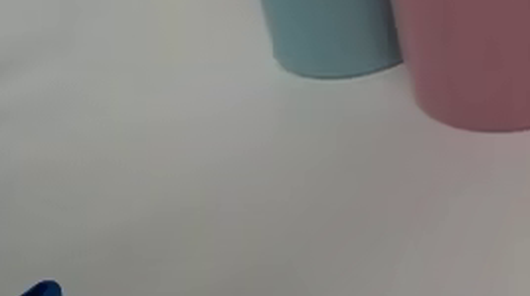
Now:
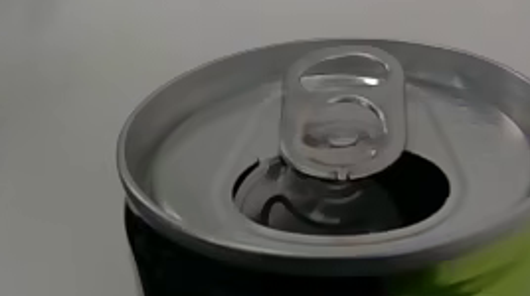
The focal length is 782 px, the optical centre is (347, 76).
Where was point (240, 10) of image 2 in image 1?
[16, 252]
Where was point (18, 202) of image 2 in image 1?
out of view
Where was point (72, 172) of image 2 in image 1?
out of view
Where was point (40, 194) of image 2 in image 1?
out of view
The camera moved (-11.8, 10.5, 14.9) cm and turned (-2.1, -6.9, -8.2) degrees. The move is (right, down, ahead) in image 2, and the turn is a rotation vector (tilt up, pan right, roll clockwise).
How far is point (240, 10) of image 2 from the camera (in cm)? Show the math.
In image 1: (16, 252)
Lens distortion: small
Corrected for the turn = (16, 252) rotated by (2.1, 6.9, 8.2) degrees = (105, 175)
Disparity in y = 175 - 10 = 165 px
Pixels from centre = 175 - 76 = 99 px
Depth = (focal length * move down - pixels from centre * move ahead) / disparity = (782 * 10.5 - 99 * 14.9) / 165 = (8211 - 1475.1) / 165 = 6735.9 / 165 = 40.8 cm
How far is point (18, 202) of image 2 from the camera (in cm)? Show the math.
In image 1: out of view, so can't triangulate
Depth by eye: about 27.5 cm
